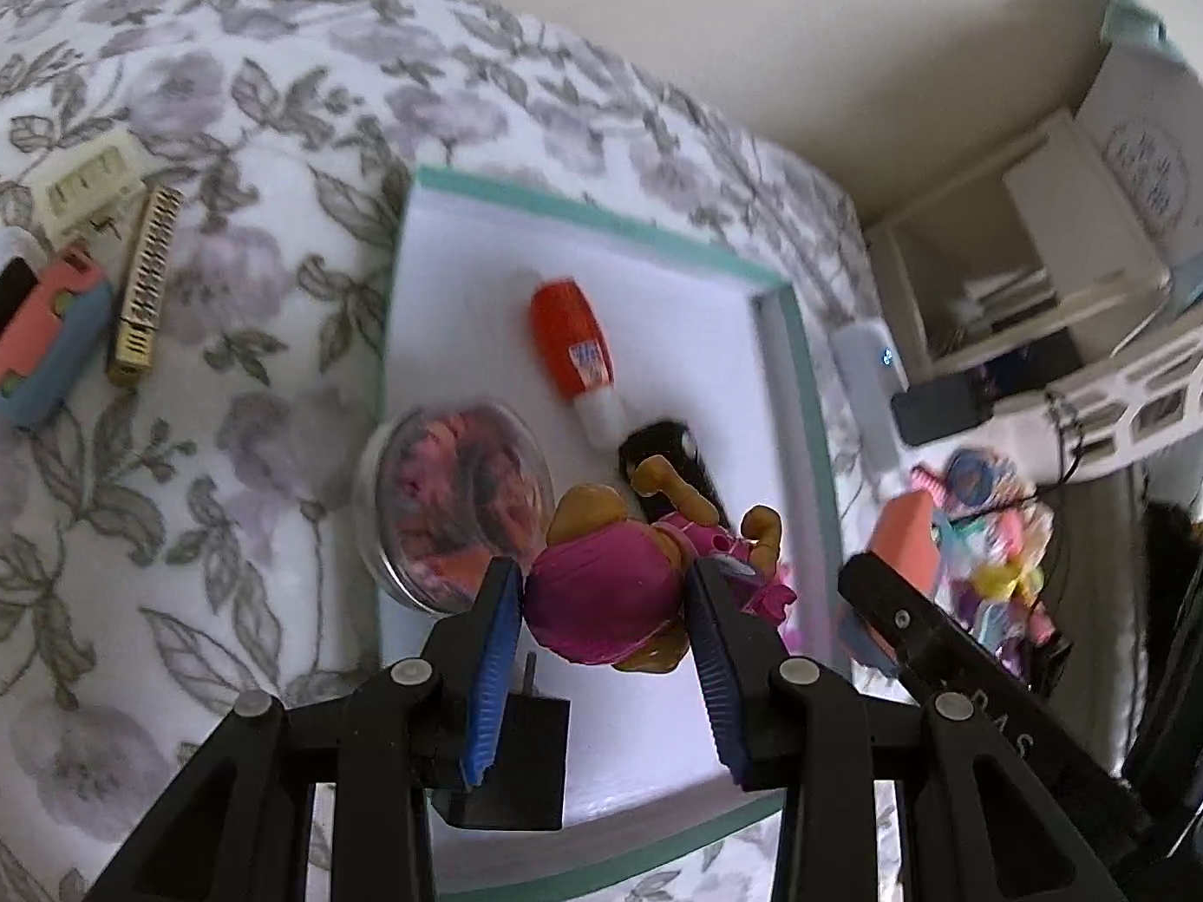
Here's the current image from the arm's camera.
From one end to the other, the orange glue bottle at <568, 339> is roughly 7.7cm.
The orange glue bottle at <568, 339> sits 22.3cm from the camera.
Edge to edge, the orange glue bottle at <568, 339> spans 2.7cm.
